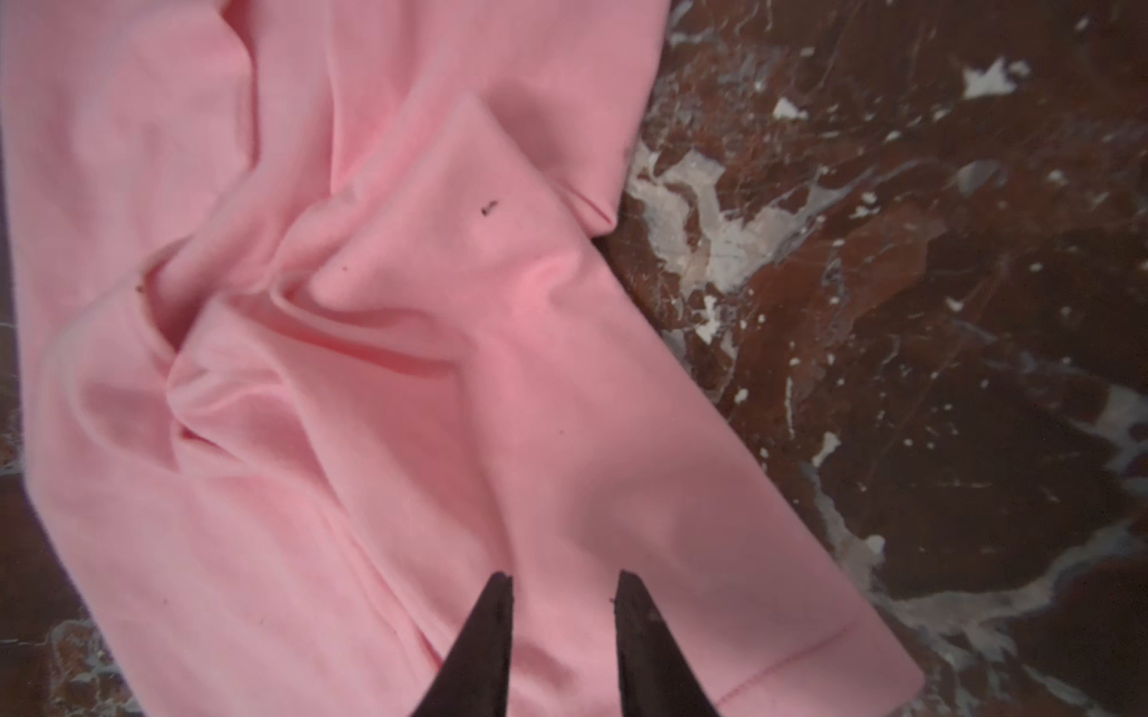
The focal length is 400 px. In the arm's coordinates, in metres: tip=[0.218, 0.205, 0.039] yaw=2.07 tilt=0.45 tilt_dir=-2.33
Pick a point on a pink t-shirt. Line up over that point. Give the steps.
Pink t-shirt: at (384, 175)
Spot straight below the gripper: (568, 537)
Offset right in the image ~ -0.052 m
Offset up in the image ~ 0.100 m
Image right, in the arm's axes = (cos(yaw), sin(yaw)) = (cos(2.07), sin(2.07)) = (-0.479, 0.878)
Image up, in the arm's axes = (-sin(yaw), cos(yaw)) = (-0.878, -0.479)
Move = offset right * image right + offset up * image up = -0.052 * (-0.479, 0.878) + 0.100 * (-0.878, -0.479) = (-0.063, -0.094) m
Target = tip + move = (0.218, 0.205) + (-0.063, -0.094) = (0.155, 0.111) m
Distance to move = sqrt((-0.063)**2 + (-0.094)**2) = 0.113 m
Already lined up (within 0.02 m)? 0.113 >= 0.02, so no
